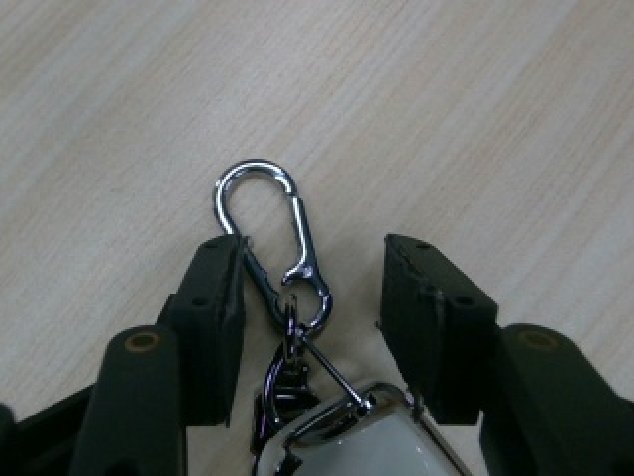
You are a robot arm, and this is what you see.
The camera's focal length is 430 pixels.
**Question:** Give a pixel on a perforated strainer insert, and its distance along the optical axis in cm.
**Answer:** Not in the image

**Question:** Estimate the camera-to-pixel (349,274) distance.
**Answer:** 11 cm

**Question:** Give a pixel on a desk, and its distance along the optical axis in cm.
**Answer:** (504,119), 12 cm

